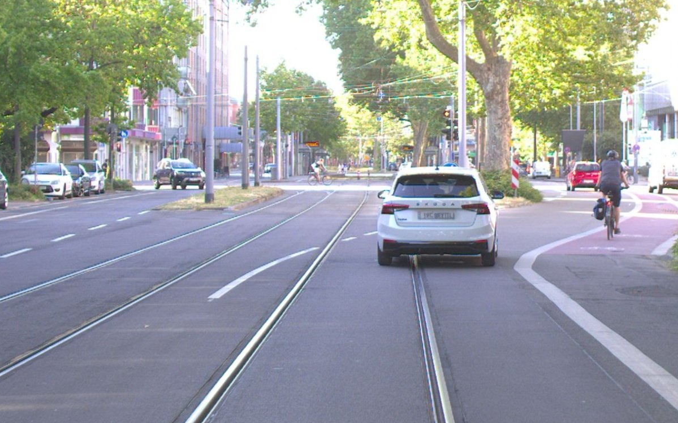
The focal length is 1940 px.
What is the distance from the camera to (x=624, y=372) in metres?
13.9

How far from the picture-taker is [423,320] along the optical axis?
1815 cm

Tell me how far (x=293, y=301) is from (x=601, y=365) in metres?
6.63

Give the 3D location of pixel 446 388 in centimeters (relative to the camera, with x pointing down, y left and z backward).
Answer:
(118, -72, -1294)

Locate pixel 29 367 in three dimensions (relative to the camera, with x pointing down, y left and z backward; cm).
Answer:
(112, 222, -1399)

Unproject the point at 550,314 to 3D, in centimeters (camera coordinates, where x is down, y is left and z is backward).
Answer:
(100, -208, -1898)

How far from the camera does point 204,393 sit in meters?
12.4

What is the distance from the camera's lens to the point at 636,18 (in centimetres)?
6364

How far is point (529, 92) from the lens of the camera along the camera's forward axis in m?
78.3

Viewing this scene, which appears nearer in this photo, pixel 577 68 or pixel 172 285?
pixel 172 285

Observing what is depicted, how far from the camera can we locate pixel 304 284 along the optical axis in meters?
23.1

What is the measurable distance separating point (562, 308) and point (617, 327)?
2.13 meters

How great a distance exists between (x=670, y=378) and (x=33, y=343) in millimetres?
5265

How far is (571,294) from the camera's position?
21.5 m

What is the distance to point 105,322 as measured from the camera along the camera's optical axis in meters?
17.8

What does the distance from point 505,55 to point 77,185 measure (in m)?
18.1

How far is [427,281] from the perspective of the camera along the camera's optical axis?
23880 mm

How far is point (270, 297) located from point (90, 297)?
192cm

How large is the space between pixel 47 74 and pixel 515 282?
2030 inches
